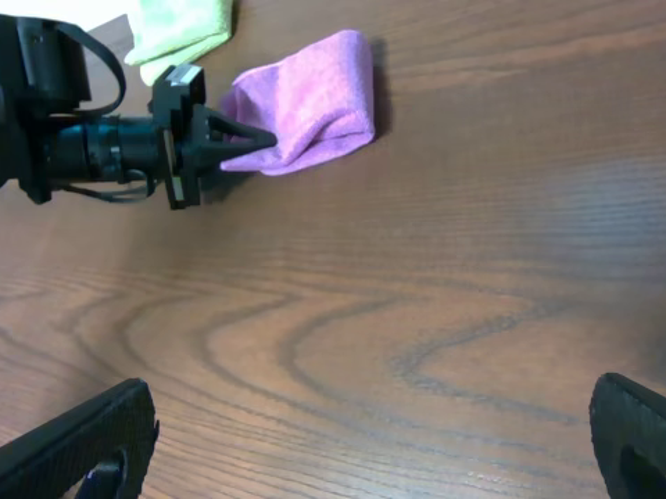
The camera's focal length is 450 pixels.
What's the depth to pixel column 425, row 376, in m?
0.273
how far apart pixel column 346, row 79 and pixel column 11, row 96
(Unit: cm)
24.7
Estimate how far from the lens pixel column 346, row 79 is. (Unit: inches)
14.6
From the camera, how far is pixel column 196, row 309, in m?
0.408
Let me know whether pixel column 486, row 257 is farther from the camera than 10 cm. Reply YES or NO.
YES.
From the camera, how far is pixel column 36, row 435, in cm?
7.4
